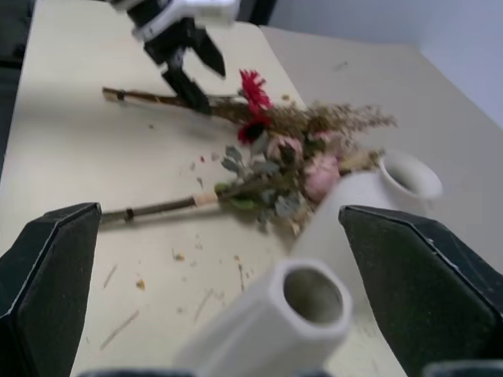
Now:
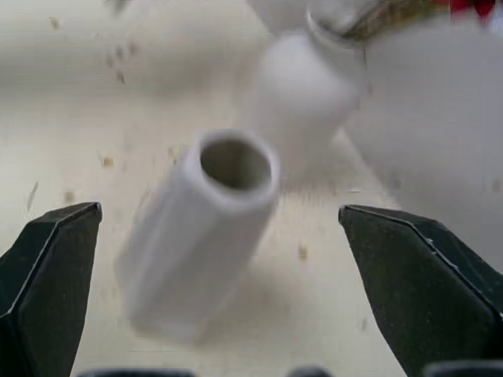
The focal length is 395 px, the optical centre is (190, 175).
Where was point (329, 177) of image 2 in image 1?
hidden
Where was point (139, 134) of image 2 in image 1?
[210, 234]
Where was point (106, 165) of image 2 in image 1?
[178, 259]
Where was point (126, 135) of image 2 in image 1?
[198, 234]
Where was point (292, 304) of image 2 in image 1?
out of view
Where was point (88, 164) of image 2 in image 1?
[162, 256]
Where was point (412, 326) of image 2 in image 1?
on the gripper
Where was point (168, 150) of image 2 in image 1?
[234, 253]
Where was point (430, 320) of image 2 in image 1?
on the gripper
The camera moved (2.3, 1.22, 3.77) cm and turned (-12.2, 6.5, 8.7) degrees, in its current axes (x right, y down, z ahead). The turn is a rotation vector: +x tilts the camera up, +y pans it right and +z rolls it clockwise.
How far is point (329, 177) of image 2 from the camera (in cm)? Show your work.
In image 1: hidden, so can't triangulate
Depth by eye ≈ 37.5 cm
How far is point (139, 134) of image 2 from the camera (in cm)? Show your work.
In image 1: (210, 234)
Lens distortion: small
Corrected for the turn = (210, 234) rotated by (12.2, -6.5, -8.7) degrees = (167, 149)
Disparity in x = 167 - 139 = 28 px
Pixels from centre = 167 - 190 = -23 px
Depth = (focal length × move right - pixels from centre × move ahead) / disparity = (395 × 2.3 - (-23) × 3.77) / 28 = (908.5 - (-86.71)) / 28 = 995.21 / 28 = 35.5 cm
